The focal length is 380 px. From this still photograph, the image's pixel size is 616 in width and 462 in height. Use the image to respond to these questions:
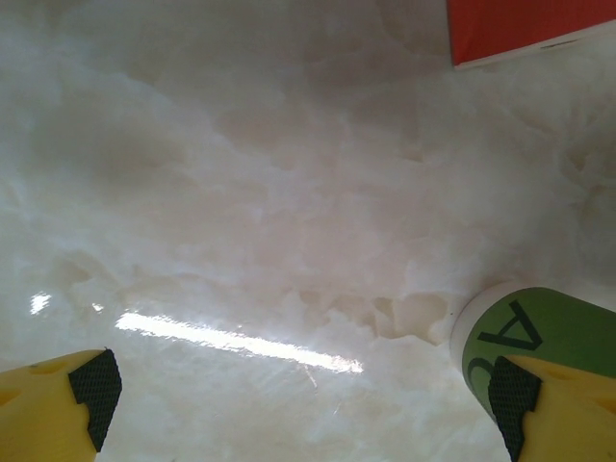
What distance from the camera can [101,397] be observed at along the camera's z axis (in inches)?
3.47

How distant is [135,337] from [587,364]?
0.171 metres

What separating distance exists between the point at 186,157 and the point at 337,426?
0.151m

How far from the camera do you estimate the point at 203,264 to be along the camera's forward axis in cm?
15.6

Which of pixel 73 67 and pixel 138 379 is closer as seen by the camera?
pixel 73 67

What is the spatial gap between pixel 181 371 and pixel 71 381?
0.094 meters

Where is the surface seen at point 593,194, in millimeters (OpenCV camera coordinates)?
(146, -20, 187)

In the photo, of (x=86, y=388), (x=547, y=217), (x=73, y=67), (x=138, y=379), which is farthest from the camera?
(x=547, y=217)

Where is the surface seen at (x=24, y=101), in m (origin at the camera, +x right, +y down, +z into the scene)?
(-0.094, -0.045, 0.128)

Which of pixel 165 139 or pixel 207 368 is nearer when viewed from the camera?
pixel 165 139

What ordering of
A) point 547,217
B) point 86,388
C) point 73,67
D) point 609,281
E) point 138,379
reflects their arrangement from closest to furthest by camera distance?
point 86,388 → point 73,67 → point 138,379 → point 547,217 → point 609,281

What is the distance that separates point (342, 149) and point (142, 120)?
0.251ft

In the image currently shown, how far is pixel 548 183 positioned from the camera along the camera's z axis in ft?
0.590

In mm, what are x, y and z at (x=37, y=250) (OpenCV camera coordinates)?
(-100, 6, 141)

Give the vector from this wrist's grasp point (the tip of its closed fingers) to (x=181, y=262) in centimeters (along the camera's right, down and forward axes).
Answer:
(-5.0, -2.3, 6.0)

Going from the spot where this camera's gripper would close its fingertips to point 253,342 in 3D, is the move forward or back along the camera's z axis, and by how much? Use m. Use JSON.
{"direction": "forward", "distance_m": 0.077}

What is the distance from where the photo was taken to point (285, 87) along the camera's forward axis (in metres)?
0.144

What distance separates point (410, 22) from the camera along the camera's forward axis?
0.146 metres

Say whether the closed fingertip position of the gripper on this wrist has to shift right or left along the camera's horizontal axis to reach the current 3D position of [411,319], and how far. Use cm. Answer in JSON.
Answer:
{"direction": "right", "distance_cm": 5.3}

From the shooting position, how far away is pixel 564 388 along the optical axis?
0.238 ft

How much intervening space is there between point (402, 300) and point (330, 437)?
0.082m

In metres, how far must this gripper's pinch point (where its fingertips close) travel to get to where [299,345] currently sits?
0.084

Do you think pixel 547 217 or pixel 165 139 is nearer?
pixel 165 139

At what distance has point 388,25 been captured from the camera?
0.476 feet

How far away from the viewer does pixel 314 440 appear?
193mm

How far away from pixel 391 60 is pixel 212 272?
0.368 feet

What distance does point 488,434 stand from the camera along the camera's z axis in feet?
0.716
